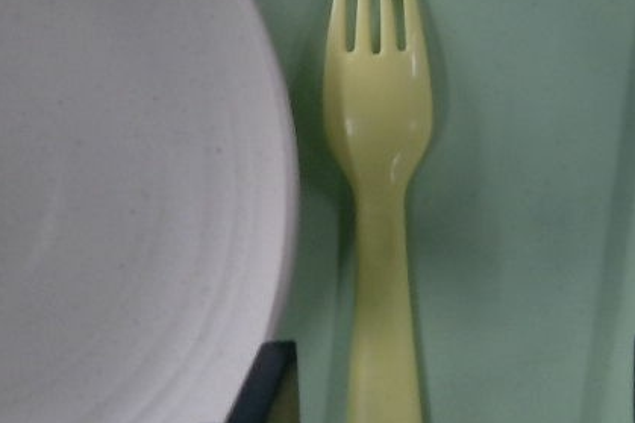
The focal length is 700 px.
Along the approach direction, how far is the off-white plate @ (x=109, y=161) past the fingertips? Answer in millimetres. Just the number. 19
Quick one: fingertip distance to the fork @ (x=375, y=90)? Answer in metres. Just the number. 0.068
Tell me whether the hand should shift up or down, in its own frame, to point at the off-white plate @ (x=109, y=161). up
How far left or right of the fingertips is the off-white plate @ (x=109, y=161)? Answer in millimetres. left 87
